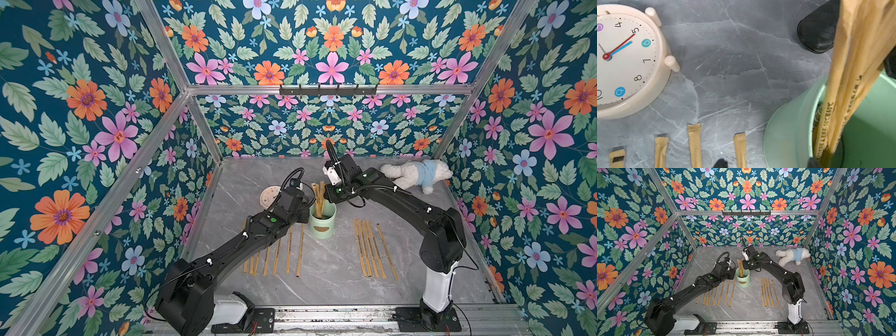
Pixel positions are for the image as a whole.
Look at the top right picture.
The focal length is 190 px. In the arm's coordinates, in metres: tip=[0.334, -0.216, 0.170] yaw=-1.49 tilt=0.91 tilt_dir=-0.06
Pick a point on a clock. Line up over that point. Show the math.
Clock: at (603, 60)
Going straight down, the gripper lands at: (747, 158)
Error right in the picture ≈ -0.168 m
Error up in the picture ≈ 0.094 m
Picture right, in the arm's axes = (cos(yaw), sin(yaw)) = (cos(-1.49), sin(-1.49)) = (0.081, -0.997)
Picture up, in the arm's axes = (-sin(yaw), cos(yaw)) = (0.997, 0.081)
Move = error right × picture right + error up × picture up = -0.168 × (0.081, -0.997) + 0.094 × (0.997, 0.081) = (0.080, 0.175) m
Goal = tip + move = (0.334, -0.216) + (0.080, 0.175) = (0.414, -0.041) m
Length of the move = √(0.080² + 0.175²) = 0.192 m
Lined up already (within 0.02 m)? 0.192 ≥ 0.02, so no
